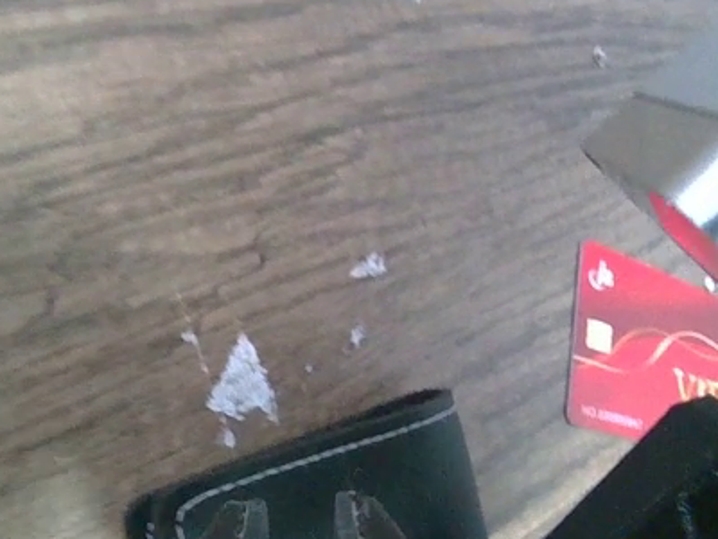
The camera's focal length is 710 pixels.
the depth at the card holder at (327, 477)? [cm] The card holder at (327, 477) sits about 13.8 cm away.
How far off is the point at (359, 505) from the card holder at (327, 477)? [cm] Around 5.3 cm, point to point.
Along the optical axis, what's the offset from the point at (359, 505) to the point at (289, 397)? [cm] The point at (289, 397) is 6.2 cm farther back.
Is the point at (325, 214) farther from the camera than the point at (176, 399), or is it the other way around? Farther: the point at (325, 214)
